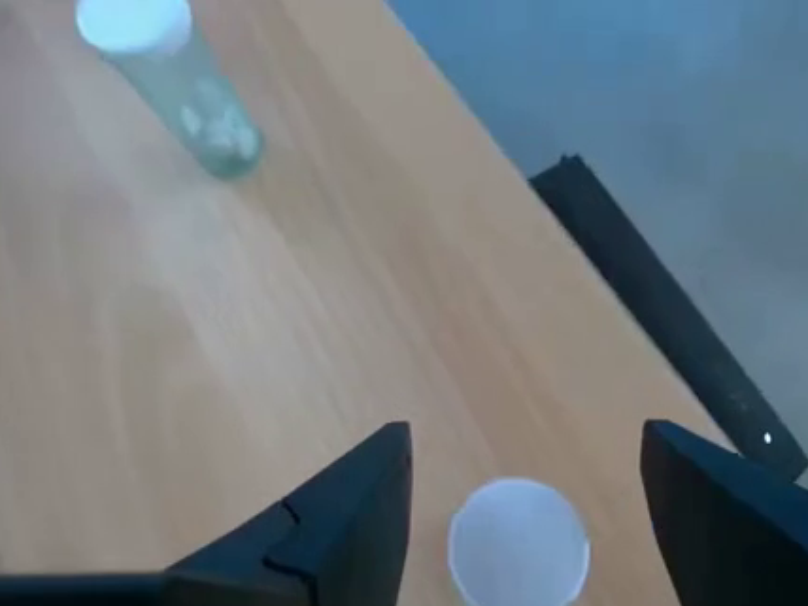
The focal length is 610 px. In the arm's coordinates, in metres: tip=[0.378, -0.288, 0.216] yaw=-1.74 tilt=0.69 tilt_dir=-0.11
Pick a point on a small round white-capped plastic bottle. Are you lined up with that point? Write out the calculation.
Small round white-capped plastic bottle: at (516, 548)
Spot straight below the gripper: (528, 486)
Offset right in the image ≈ -0.004 m
Offset up in the image ≈ -0.018 m
Image right, in the arm's axes = (cos(yaw), sin(yaw)) = (cos(-1.74), sin(-1.74)) = (-0.168, -0.986)
Image up, in the arm's axes = (-sin(yaw), cos(yaw)) = (0.986, -0.168)
Move = offset right × image right + offset up × image up = -0.004 × (-0.168, -0.986) + (-0.018) × (0.986, -0.168) = (-0.017, 0.007) m
Goal = tip + move = (0.378, -0.288) + (-0.017, 0.007) = (0.361, -0.281) m
Length of the move = √((-0.017)² + 0.007²) = 0.018 m
Lined up (within 0.02 m)? 0.018 < 0.02, so yes
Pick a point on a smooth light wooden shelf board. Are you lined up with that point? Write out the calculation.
Smooth light wooden shelf board: at (89, 359)
Spot straight below the gripper: (528, 486)
Offset right in the image ≈ -0.136 m
Offset up in the image ≈ 0.039 m
Image right, in the arm's axes = (cos(yaw), sin(yaw)) = (cos(-1.74), sin(-1.74)) = (-0.168, -0.986)
Image up, in the arm's axes = (-sin(yaw), cos(yaw)) = (0.986, -0.168)
Move = offset right × image right + offset up × image up = -0.136 × (-0.168, -0.986) + 0.039 × (0.986, -0.168) = (0.061, 0.128) m
Goal = tip + move = (0.378, -0.288) + (0.061, 0.128) = (0.439, -0.160) m
Length of the move = √(0.061² + 0.128²) = 0.142 m
Lined up (within 0.02 m)? 0.142 ≥ 0.02, so no
